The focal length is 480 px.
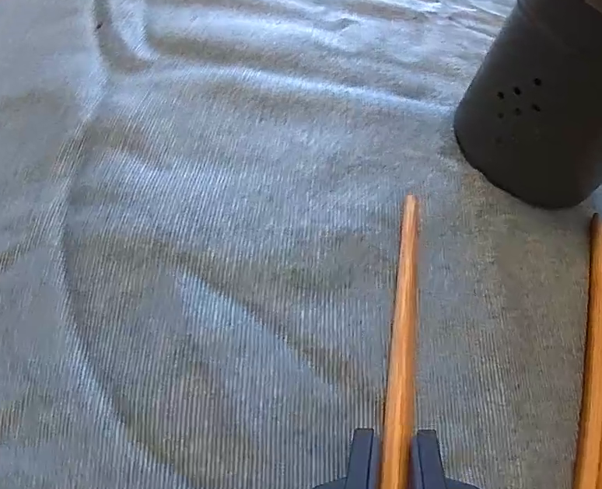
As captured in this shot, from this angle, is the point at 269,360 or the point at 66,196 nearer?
the point at 269,360

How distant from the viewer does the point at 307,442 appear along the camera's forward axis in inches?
4.71

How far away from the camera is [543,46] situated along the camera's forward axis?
0.142 meters

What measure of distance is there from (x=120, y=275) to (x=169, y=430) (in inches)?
2.00

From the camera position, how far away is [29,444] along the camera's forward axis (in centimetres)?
10.8

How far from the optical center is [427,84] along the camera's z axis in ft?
0.739

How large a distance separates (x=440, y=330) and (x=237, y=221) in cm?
7.5

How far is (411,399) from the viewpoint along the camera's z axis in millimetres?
128

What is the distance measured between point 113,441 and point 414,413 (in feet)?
0.279

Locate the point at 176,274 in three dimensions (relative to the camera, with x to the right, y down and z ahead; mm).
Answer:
(-38, 8, 145)

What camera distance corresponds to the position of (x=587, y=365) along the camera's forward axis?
0.142 m

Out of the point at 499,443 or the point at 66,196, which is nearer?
the point at 499,443

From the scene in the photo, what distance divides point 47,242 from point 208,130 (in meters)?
0.074

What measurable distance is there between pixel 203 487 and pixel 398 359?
2.61 inches

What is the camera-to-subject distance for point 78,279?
0.139 metres

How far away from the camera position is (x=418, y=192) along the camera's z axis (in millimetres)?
178

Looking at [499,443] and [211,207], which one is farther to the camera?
[211,207]

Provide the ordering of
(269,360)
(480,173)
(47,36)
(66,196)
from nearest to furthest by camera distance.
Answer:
1. (269,360)
2. (66,196)
3. (480,173)
4. (47,36)

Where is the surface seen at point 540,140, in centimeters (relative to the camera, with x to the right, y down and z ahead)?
(8.8, -4.3, 16.3)

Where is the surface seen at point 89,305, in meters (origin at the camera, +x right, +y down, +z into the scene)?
(-0.065, 0.016, 0.135)

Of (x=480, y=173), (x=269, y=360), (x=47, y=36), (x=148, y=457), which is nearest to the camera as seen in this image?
(x=148, y=457)

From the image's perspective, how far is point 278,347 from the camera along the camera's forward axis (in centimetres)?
13.5

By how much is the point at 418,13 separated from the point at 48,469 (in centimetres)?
29.9
